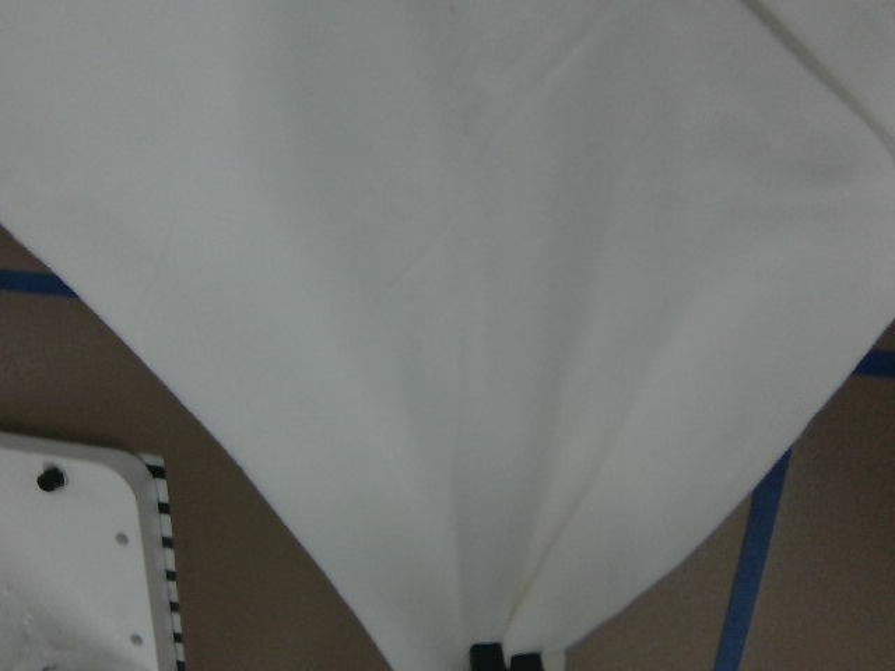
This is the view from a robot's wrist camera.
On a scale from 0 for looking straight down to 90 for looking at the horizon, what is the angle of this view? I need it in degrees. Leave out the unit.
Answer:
22
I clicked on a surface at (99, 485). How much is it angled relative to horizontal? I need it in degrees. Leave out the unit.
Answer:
3
